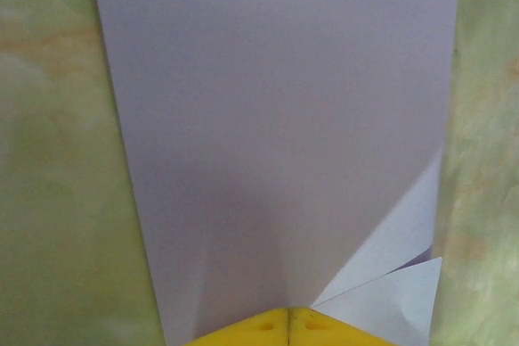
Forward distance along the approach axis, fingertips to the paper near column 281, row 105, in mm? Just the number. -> 14
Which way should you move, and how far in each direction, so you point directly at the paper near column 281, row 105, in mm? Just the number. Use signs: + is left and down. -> (2, -50)
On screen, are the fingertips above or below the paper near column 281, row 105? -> below
